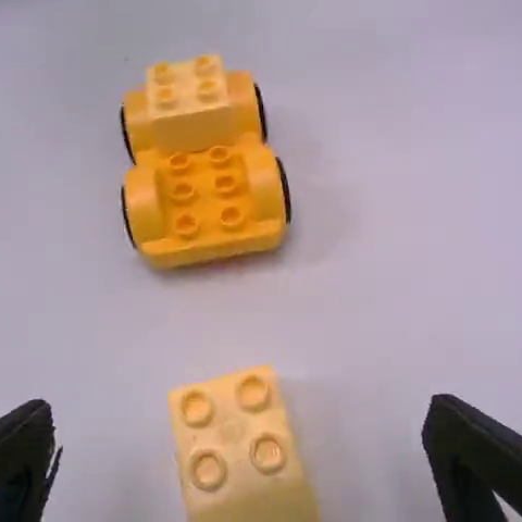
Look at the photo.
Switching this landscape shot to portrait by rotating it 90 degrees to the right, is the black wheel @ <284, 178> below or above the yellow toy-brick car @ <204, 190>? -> Below.
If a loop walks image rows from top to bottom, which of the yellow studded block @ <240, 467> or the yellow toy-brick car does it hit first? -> The yellow toy-brick car.
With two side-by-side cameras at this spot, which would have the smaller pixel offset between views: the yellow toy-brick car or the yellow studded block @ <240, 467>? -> The yellow toy-brick car.
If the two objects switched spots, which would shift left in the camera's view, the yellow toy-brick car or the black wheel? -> The black wheel.
